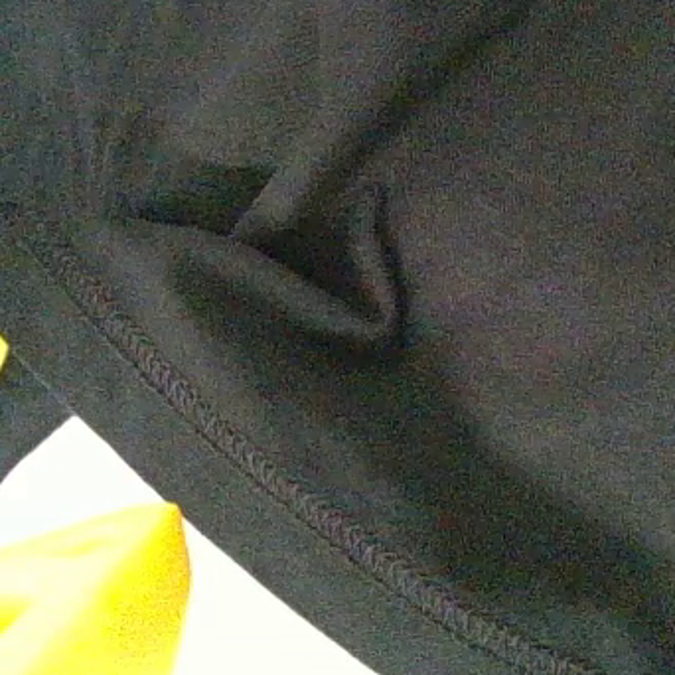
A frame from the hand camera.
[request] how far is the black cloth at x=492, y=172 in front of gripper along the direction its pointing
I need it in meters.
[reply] About 0.08 m, forward only.
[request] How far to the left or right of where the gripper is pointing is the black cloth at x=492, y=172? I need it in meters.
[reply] Around 0.01 m right.
